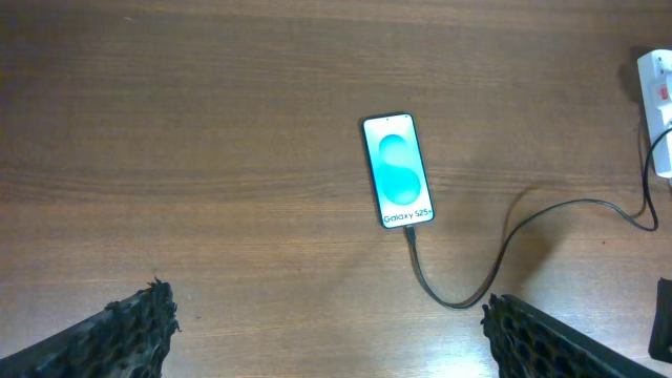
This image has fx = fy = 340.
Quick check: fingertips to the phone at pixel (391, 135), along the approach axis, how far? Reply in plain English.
Roughly 404 millimetres.
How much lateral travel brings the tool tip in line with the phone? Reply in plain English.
Best guess: 78 millimetres to the right.
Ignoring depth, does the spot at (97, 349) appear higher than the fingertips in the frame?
No.
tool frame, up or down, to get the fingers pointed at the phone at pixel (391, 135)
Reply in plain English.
Shift down.
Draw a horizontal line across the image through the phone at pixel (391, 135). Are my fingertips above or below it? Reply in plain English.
The fingertips appear below the phone at pixel (391, 135) in the image.
